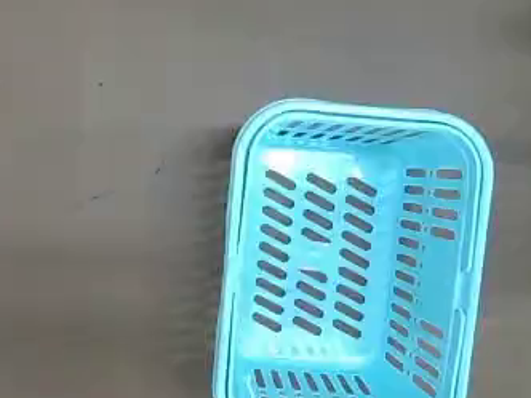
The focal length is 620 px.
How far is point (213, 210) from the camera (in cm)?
62.1
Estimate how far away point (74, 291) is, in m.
0.626
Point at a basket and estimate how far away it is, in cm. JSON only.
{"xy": [360, 203], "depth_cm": 60.6}
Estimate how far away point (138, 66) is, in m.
0.611
